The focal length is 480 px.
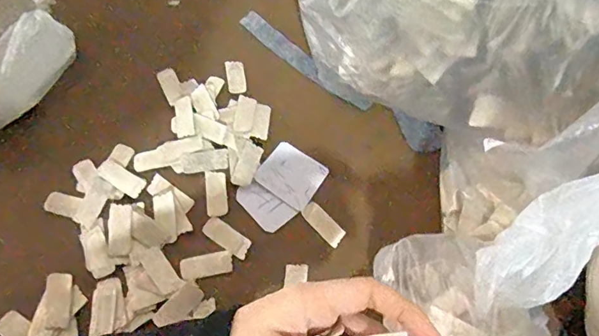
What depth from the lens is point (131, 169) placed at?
16.24 inches

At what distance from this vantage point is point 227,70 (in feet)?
1.524

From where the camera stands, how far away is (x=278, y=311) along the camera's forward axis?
0.843 ft

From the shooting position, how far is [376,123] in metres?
0.461

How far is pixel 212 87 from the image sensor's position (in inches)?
17.55

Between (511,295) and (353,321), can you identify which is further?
(511,295)

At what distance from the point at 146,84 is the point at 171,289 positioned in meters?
0.260

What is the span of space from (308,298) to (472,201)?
201mm

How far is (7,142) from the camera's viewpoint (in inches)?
16.43

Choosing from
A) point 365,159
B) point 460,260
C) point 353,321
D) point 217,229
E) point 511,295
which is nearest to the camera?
point 353,321

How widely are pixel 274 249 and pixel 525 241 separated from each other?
18.7cm

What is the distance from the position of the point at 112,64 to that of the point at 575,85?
0.428 meters

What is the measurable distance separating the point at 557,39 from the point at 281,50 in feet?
0.822

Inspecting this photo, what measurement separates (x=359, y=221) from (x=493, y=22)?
0.187m

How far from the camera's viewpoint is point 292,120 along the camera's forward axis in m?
0.447

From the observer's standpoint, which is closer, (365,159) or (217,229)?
(217,229)

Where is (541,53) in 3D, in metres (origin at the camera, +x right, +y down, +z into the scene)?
(0.170, -0.081, 0.341)

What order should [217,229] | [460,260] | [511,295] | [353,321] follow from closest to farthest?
[353,321], [511,295], [460,260], [217,229]

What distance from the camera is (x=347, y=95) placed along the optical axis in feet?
1.520

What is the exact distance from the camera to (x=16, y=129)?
42.0cm

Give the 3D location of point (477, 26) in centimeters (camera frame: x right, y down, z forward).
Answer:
(13.1, -10.4, 35.3)

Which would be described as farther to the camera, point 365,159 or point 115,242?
point 365,159

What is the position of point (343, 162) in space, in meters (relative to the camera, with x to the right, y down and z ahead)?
(0.040, -0.005, 0.438)
